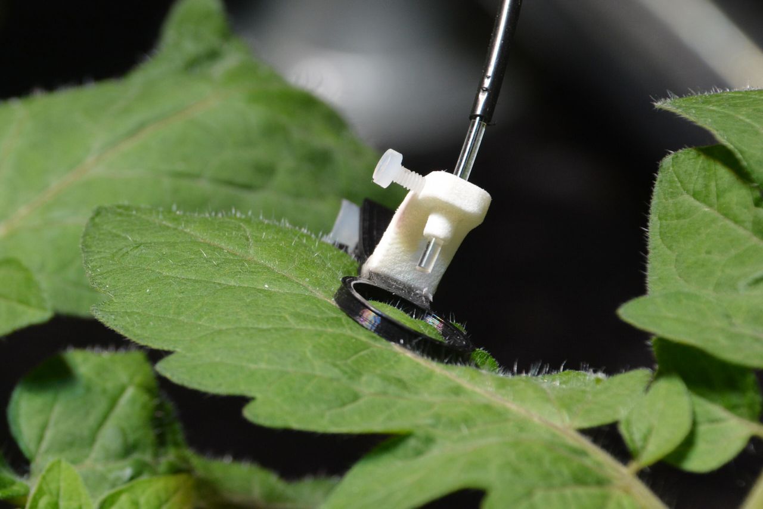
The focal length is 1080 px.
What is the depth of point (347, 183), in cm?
18.6
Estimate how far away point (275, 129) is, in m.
0.185
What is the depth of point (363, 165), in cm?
19.0
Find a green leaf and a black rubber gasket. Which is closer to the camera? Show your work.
Green leaf: pixel (89, 417), depth ≈ 14.3 cm
Black rubber gasket: pixel (398, 331), depth ≈ 10.6 cm
Compare the depths: 10.6 < 14.3
Answer: black rubber gasket
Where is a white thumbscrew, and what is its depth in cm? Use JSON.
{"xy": [397, 173], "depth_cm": 10.8}
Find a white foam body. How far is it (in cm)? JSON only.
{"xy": [425, 222], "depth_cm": 11.3}
